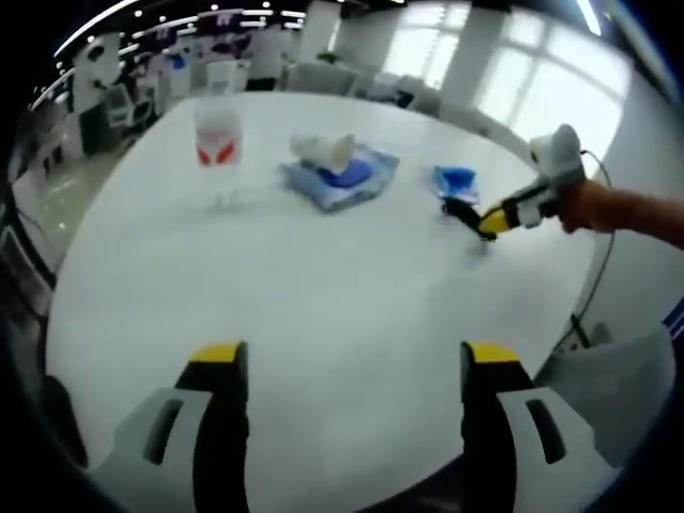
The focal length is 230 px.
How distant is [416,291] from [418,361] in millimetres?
81

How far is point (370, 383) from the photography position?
16.4 centimetres

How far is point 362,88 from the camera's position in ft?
7.73

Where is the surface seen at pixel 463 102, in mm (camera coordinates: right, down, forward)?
(1448, -1928, 2205)

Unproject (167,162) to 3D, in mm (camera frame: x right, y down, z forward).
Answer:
(-336, -161, 289)

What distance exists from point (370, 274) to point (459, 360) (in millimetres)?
134

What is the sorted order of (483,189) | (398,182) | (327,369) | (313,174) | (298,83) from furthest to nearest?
(298,83) > (483,189) > (398,182) > (313,174) > (327,369)

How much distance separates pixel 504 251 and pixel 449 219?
12.9cm

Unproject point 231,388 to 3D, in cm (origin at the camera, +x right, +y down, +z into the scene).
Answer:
(-4.6, 5.3, 6.7)

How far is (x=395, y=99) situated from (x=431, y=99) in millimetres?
544

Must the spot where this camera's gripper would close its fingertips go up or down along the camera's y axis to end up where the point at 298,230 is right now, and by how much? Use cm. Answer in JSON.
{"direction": "up", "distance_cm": 7.5}

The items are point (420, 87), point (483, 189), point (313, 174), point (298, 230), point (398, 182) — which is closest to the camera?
point (298, 230)

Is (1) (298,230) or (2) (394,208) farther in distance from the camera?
(2) (394,208)

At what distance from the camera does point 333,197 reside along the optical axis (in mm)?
293

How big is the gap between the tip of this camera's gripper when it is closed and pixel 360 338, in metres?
0.07

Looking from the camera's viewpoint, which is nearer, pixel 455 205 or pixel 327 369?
pixel 327 369

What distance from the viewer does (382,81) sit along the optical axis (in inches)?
92.55

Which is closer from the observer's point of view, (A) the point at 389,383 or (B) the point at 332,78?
(A) the point at 389,383

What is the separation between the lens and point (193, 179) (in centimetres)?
27.5

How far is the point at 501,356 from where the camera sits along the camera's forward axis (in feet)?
0.28

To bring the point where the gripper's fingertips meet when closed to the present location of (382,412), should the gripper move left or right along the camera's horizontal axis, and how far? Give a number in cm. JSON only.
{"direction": "right", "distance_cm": 2.7}

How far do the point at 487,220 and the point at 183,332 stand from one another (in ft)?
1.23

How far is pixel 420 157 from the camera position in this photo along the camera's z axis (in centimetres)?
53.6

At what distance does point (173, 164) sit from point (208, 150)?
0.665ft

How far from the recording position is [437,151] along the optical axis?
2.077ft

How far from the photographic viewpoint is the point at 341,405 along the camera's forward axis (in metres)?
0.15

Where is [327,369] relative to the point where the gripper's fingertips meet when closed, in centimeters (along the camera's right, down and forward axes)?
(-1.6, 4.4, 4.1)
